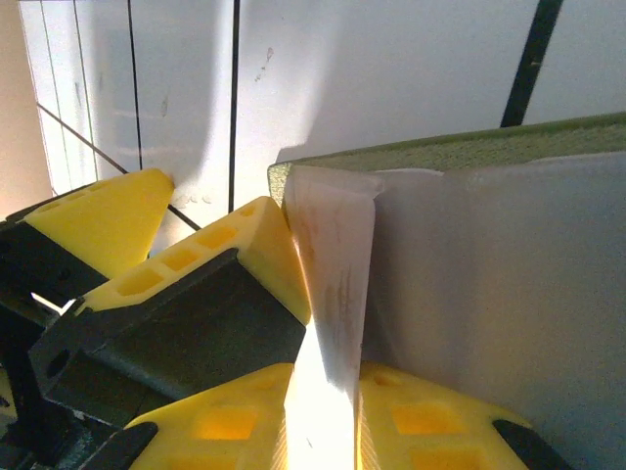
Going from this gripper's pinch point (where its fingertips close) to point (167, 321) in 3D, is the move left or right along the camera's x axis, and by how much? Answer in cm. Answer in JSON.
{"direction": "left", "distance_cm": 3.3}

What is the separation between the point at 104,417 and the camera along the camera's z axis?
80 mm

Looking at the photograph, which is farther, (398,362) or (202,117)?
(202,117)

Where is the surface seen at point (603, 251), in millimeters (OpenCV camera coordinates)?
(47, 2, 62)

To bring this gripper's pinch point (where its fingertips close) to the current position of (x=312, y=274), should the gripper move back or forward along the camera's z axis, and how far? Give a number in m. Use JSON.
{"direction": "forward", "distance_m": 0.018}

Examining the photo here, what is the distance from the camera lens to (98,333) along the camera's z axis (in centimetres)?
7.8

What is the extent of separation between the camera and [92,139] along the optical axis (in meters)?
0.295

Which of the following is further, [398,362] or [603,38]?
[398,362]

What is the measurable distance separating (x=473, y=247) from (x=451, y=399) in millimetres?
29

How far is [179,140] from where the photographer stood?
183mm

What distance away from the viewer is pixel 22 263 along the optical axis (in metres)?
0.164

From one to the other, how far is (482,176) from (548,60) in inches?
0.89

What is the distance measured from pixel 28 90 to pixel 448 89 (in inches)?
21.75

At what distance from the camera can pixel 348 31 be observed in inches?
3.86

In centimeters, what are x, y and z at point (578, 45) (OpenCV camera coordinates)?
(4.5, -3.3, 6.4)

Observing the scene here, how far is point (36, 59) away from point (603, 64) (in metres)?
0.476

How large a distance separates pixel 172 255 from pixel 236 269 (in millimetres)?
21

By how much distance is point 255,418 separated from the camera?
6.6 cm

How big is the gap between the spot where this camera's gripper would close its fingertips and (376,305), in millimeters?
23

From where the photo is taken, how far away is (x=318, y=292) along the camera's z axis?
109mm

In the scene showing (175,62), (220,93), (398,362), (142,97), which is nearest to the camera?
(398,362)

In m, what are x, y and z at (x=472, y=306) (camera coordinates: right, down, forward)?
(0.033, 0.014, 0.080)

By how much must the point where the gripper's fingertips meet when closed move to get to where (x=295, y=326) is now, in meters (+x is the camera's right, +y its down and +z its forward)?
(-0.007, -0.010, 0.017)

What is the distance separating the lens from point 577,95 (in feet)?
0.216

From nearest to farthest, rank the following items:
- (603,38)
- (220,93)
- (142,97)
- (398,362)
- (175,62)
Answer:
(603,38)
(398,362)
(220,93)
(175,62)
(142,97)

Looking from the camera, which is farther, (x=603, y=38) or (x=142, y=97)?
(x=142, y=97)

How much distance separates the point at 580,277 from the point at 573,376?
0.062 feet
